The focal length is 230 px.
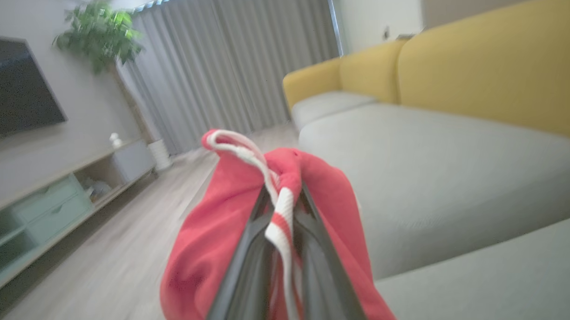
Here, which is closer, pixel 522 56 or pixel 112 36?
pixel 522 56

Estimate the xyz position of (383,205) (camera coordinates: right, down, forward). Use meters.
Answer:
(0.227, 0.105, 0.523)

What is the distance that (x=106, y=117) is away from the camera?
2.567 metres

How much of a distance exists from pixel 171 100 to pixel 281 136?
1870mm

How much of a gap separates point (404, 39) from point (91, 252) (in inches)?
95.25

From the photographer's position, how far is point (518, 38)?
0.655 meters

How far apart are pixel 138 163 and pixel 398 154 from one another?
252.6 cm

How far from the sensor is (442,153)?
0.605 meters

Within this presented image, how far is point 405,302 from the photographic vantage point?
0.278 metres

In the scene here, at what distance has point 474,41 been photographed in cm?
81.7

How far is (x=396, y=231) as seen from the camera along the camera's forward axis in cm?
47.1

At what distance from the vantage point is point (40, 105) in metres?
1.769

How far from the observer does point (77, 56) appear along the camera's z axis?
94.32 inches

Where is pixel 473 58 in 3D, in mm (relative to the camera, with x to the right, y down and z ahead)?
(700, -379, 835)

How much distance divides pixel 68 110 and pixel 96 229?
1.225m

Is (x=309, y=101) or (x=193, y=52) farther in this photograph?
(x=193, y=52)

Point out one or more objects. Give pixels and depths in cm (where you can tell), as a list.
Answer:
- garment (218, 232)
- potted plant (97, 36): 233.9 cm

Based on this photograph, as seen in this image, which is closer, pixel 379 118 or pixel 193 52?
pixel 379 118
